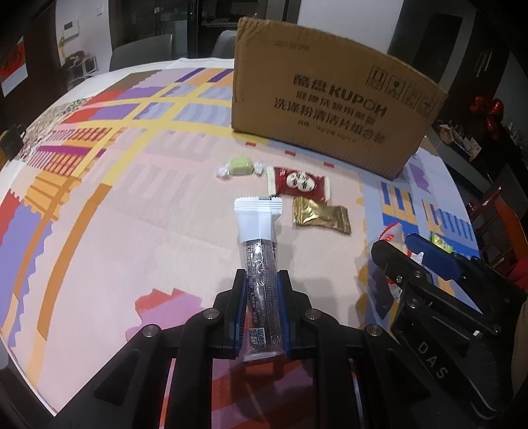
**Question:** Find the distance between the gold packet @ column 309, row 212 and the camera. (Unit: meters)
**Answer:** 0.181 meters

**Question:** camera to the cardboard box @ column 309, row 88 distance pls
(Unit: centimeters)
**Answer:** 17.1 centimeters

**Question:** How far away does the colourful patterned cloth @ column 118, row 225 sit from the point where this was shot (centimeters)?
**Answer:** 16.2 centimeters

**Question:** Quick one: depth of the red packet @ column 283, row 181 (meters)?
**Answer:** 0.187 meters

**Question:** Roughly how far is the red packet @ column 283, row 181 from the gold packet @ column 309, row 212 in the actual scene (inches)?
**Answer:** 1.5 inches

